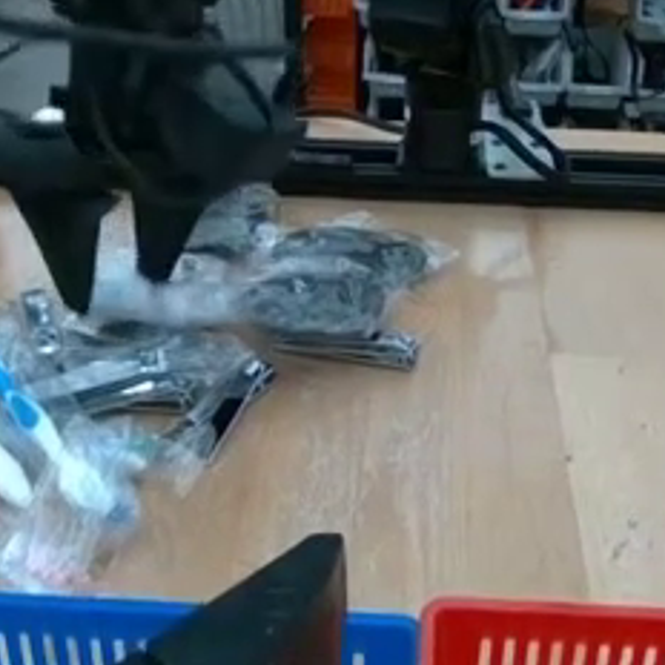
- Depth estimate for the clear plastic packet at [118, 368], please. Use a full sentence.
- The distance from the camera to the clear plastic packet at [118, 368] is 17.3 inches.
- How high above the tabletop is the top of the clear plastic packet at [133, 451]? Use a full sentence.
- The top of the clear plastic packet at [133, 451] is 0.7 inches above the tabletop.
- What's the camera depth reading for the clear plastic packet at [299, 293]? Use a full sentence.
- The z-distance from the camera to the clear plastic packet at [299, 293] is 19.7 inches.
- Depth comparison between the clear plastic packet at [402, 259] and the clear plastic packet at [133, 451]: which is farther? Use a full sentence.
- Between the clear plastic packet at [402, 259] and the clear plastic packet at [133, 451], the object deeper in the scene is the clear plastic packet at [402, 259].
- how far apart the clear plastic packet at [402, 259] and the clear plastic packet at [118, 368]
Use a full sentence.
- Measured in 3D, the distance from the clear plastic packet at [402, 259] to the clear plastic packet at [118, 368] is 8.1 inches.
